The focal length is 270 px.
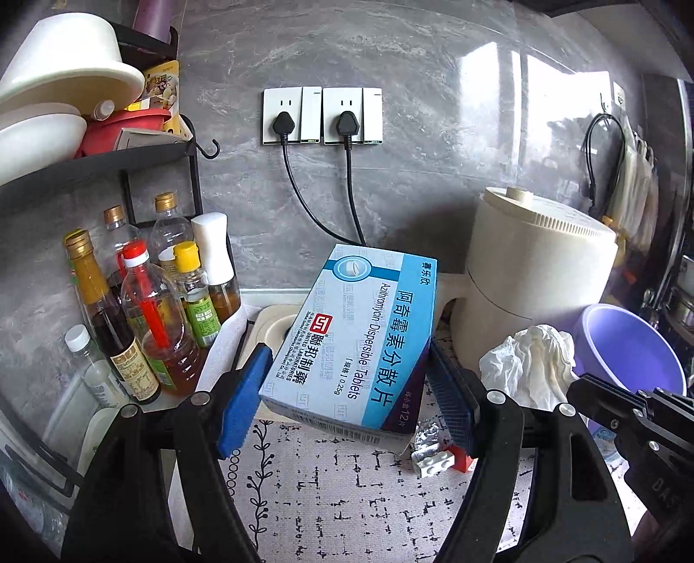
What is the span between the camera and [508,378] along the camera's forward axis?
0.387 feet

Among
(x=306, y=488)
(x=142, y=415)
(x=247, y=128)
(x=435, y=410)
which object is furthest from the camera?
(x=247, y=128)

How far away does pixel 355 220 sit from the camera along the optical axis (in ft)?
1.362

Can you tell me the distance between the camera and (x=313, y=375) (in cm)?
10.2

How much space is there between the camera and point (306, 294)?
0.473m

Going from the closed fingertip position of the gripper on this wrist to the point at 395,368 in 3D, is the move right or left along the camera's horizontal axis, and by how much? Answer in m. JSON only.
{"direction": "right", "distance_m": 0.020}

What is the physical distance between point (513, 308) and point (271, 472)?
337 millimetres

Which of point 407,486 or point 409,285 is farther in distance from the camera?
point 407,486

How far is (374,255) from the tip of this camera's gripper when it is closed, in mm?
56

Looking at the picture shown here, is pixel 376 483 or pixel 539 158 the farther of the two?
pixel 539 158

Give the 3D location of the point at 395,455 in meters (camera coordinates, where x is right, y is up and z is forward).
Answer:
(0.057, -0.207, 0.256)

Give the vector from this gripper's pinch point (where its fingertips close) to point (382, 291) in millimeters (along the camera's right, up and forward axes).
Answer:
(19, 28, 4)

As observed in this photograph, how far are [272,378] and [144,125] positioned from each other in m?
0.302

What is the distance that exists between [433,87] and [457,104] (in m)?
0.048

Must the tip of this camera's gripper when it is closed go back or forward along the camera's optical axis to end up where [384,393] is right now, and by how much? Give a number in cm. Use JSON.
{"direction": "back", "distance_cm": 3.4}

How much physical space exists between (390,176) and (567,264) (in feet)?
0.942

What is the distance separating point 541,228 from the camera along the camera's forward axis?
220 mm

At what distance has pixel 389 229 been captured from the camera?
43.6cm

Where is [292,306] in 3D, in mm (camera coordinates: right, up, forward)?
(-96, -52, 470)

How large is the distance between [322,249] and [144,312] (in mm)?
294

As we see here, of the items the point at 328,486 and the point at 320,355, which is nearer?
the point at 320,355

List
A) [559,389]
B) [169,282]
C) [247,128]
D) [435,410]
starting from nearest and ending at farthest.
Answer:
[559,389]
[169,282]
[435,410]
[247,128]

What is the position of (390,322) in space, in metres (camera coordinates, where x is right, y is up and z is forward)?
(0.020, -0.021, 0.121)

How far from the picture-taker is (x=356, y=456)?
25.6 cm

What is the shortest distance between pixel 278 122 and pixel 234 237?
20.7 centimetres

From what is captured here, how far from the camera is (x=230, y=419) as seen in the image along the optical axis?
70 millimetres

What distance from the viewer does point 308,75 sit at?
0.308 m
